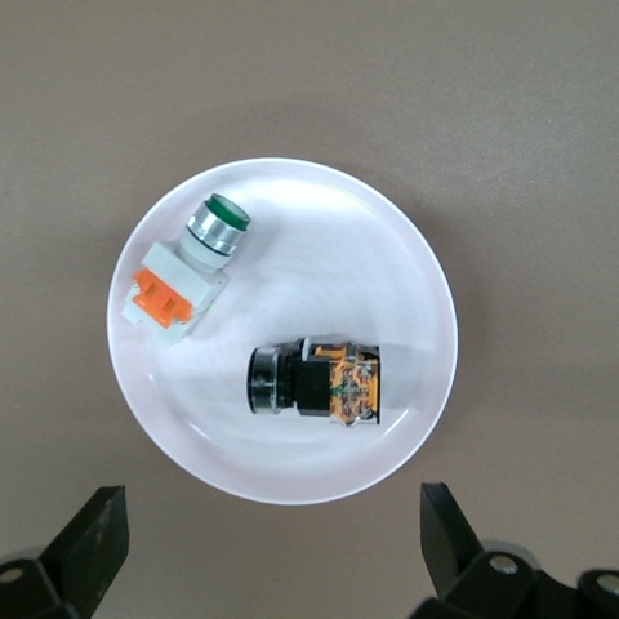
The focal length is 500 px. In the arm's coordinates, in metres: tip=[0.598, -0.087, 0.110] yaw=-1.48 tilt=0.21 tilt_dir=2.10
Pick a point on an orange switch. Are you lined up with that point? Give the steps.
Orange switch: pixel (314, 382)
Going straight down, the gripper lands at: (315, 396)
Error right in the picture ≈ -0.001 m
Error up in the picture ≈ 0.007 m
Picture right, in the arm's axes = (cos(yaw), sin(yaw)) = (cos(-1.48), sin(-1.48)) = (0.091, -0.996)
Picture up, in the arm's axes = (-sin(yaw), cos(yaw)) = (0.996, 0.091)
Move = error right × picture right + error up × picture up = -0.001 × (0.091, -0.996) + 0.007 × (0.996, 0.091) = (0.007, 0.002) m
New position = tip + move = (0.598, -0.087) + (0.007, 0.002) = (0.605, -0.085) m
Length of the move = √(0.007² + 0.002²) = 0.007 m
Lined up (within 0.02 m)? 0.007 < 0.02, so yes
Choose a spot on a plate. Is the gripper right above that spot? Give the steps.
Plate: pixel (316, 231)
Going straight down, the gripper lands at: (315, 396)
Error right in the picture ≈ -0.004 m
Error up in the picture ≈ 0.080 m
Picture right, in the arm's axes = (cos(yaw), sin(yaw)) = (cos(-1.48), sin(-1.48)) = (0.091, -0.996)
Picture up, in the arm's axes = (-sin(yaw), cos(yaw)) = (0.996, 0.091)
Move = error right × picture right + error up × picture up = -0.004 × (0.091, -0.996) + 0.080 × (0.996, 0.091) = (0.079, 0.011) m
New position = tip + move = (0.598, -0.087) + (0.079, 0.011) = (0.677, -0.076) m
Length of the move = √(0.079² + 0.011²) = 0.080 m
Lined up (within 0.02 m)? 0.080 ≥ 0.02, so no
